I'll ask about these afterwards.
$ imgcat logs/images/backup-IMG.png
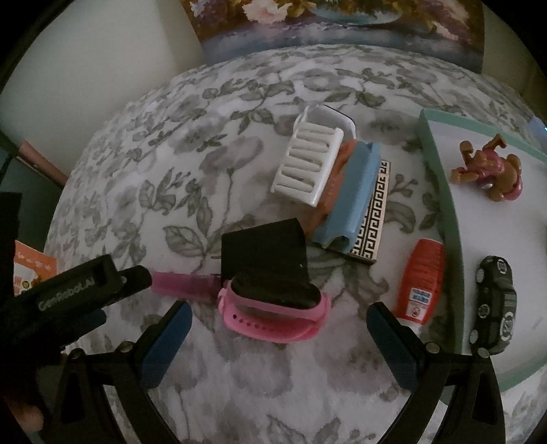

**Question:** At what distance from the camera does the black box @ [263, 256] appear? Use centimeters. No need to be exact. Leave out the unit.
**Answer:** 12

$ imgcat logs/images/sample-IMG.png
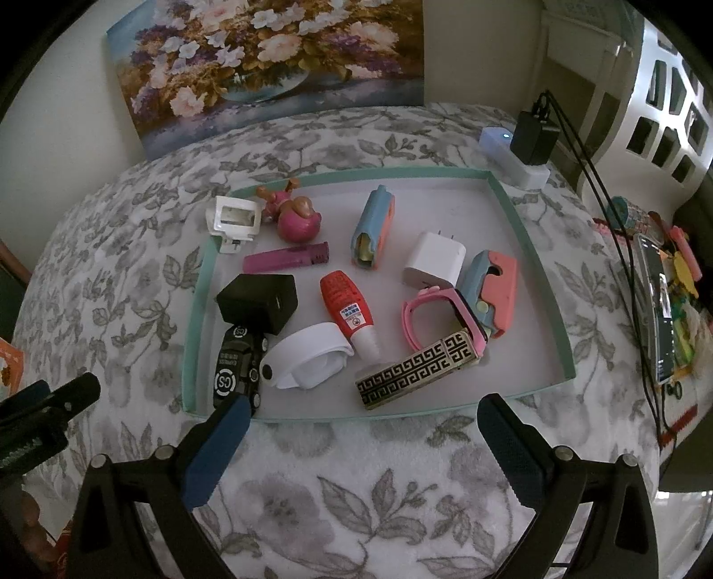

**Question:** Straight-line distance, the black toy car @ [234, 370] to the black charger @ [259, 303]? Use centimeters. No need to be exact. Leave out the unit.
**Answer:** 5

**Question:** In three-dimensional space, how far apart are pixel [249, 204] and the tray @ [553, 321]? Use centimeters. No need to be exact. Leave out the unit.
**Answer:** 29

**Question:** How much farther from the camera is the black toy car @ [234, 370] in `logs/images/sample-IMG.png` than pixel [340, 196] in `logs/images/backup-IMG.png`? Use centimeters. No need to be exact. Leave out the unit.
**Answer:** 6

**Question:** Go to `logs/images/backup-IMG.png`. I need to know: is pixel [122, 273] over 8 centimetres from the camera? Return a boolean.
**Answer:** True

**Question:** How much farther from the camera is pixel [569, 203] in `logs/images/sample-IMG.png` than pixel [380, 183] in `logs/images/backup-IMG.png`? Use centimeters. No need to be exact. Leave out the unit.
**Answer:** 14

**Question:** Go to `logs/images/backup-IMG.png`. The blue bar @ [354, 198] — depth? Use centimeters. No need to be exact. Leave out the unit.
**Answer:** 11

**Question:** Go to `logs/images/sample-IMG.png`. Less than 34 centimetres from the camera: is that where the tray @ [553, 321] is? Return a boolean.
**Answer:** True

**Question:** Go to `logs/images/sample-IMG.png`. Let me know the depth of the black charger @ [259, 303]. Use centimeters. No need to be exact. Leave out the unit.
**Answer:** 18

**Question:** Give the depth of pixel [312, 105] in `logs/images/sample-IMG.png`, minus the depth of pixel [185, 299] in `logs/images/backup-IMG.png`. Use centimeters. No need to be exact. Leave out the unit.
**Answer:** 23

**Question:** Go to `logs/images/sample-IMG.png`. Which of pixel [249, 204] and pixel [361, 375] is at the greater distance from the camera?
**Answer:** pixel [249, 204]

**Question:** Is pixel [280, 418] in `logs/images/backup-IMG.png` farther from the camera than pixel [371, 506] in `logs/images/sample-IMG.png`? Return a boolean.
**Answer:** False

